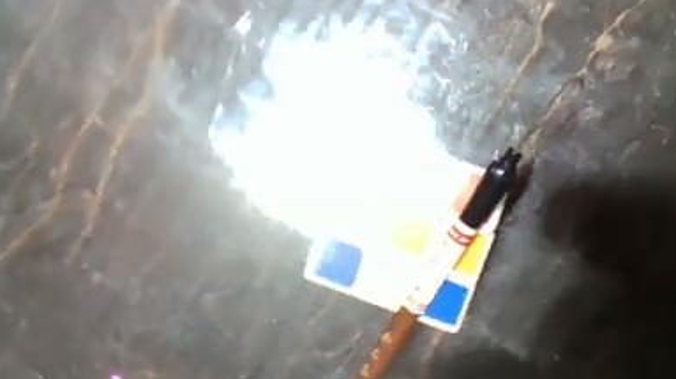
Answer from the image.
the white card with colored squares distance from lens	32.0 cm
